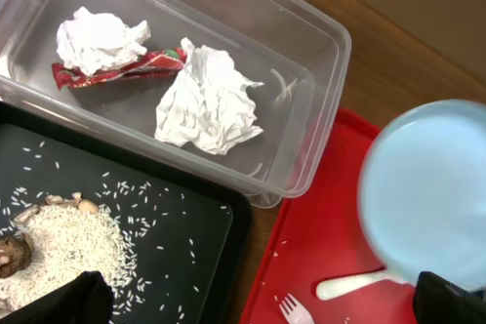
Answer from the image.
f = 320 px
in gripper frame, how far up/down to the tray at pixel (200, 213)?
Shift 115 millimeters down.
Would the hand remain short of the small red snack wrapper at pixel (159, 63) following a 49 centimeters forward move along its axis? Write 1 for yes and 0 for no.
0
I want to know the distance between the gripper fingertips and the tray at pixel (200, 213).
Estimated at 258 millimeters.
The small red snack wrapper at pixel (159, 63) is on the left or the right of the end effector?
The answer is left.
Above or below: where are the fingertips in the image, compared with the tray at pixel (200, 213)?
In the image, the fingertips are below the tray at pixel (200, 213).
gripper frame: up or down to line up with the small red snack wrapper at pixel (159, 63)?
You'd move up.
